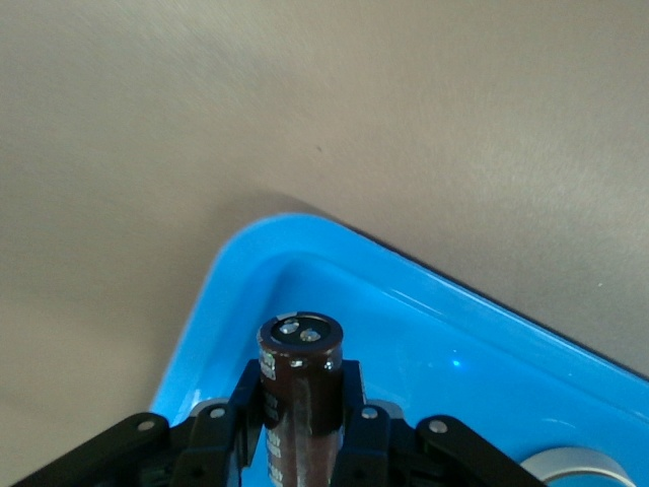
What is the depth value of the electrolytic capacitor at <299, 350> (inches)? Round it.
Depth: 5 inches.
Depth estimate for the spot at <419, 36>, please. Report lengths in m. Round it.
The spot at <419, 36> sits about 0.15 meters away.
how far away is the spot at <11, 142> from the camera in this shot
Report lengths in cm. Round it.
Looks like 18 centimeters.
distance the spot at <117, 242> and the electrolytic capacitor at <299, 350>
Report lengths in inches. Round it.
Best guess: 5 inches.
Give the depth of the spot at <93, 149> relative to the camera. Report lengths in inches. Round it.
About 7 inches from the camera.
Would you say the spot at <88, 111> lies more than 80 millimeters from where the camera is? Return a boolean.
true
